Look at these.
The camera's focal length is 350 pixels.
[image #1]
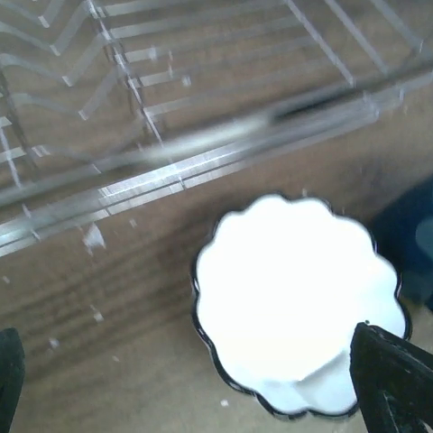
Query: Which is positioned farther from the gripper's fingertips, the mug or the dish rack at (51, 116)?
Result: The dish rack.
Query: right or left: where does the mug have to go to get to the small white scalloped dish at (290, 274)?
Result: Left.
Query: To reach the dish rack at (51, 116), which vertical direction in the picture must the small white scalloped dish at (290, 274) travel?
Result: Up.
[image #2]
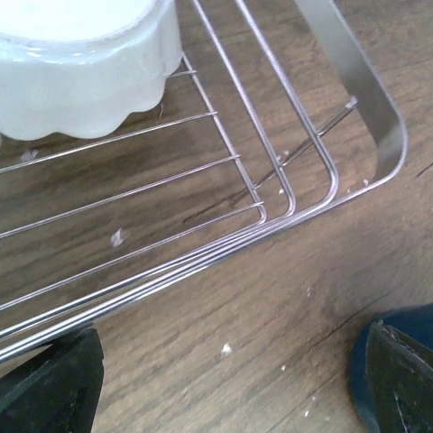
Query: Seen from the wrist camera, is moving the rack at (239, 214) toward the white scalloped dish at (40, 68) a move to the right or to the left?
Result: Left.
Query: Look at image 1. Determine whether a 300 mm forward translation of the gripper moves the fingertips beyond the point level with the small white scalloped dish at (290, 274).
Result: Yes.
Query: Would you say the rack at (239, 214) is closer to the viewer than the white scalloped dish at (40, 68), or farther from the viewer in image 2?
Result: Farther.
